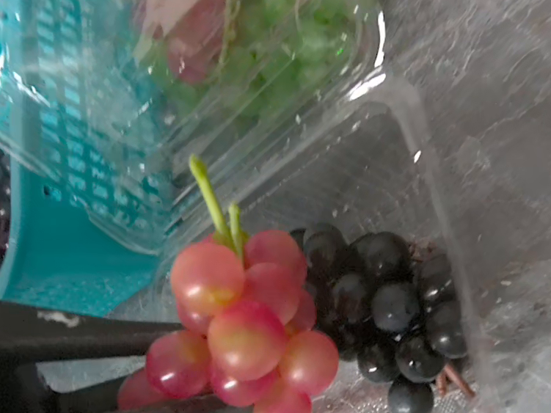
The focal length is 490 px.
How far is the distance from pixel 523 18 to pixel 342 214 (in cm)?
11.9

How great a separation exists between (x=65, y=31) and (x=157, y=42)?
97mm

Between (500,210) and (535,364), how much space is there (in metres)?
0.061

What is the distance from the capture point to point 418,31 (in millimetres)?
243

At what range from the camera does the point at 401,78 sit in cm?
24.6

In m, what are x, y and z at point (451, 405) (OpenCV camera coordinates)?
(0.074, 0.079, 0.191)

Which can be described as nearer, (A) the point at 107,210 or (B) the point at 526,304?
(B) the point at 526,304

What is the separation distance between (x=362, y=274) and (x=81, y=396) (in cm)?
9.6

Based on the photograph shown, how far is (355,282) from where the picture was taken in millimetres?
181

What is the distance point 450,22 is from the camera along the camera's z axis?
0.230 meters

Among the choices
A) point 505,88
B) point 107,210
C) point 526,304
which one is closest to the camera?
point 526,304

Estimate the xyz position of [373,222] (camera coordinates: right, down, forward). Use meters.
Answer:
(0.049, 0.008, 0.242)

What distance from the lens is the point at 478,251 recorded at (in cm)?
19.6

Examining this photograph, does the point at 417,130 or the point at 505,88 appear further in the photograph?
the point at 417,130

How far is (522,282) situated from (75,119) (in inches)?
9.80

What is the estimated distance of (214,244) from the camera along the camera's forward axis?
14.6 cm

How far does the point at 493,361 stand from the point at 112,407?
0.136 m

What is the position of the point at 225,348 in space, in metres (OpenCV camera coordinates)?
(-0.012, 0.035, 0.132)

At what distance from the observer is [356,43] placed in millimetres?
270

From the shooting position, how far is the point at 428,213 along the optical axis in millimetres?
219

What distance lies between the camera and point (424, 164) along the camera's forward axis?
226 mm

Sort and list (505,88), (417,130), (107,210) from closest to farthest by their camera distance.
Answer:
(505,88) < (417,130) < (107,210)

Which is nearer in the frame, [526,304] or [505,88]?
[526,304]
